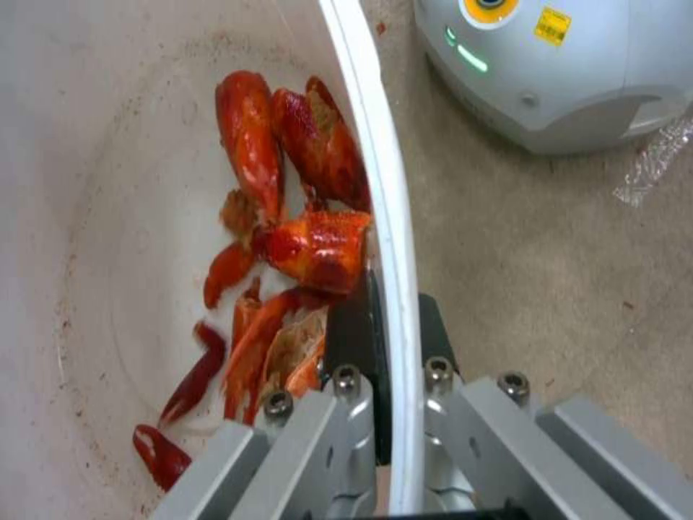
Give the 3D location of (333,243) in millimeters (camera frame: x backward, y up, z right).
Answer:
(-141, 5, -5)

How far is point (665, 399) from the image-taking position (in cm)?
62.1

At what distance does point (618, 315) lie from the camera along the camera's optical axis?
64.8 cm

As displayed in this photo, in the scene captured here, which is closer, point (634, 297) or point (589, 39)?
point (589, 39)

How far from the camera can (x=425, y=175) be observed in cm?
77.1

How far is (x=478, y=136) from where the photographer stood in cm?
74.1

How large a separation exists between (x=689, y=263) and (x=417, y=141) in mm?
522

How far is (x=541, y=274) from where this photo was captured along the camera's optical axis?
0.692m

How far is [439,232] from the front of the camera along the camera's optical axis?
0.756m

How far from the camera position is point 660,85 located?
0.489 meters

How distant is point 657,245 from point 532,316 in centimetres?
23.3

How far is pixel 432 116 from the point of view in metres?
0.773

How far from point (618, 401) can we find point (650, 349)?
0.091 metres

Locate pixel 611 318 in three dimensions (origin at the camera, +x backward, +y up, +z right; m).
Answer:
(-0.651, -0.083, 0.497)

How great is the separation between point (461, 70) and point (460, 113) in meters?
0.154

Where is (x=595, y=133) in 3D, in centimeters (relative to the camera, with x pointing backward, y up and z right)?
(-58.1, 15.9, 41.8)

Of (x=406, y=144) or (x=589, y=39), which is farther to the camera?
(x=406, y=144)

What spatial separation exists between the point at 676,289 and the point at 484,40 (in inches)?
19.24

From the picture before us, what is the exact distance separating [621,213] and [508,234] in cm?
19.9

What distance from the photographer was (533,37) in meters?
0.502
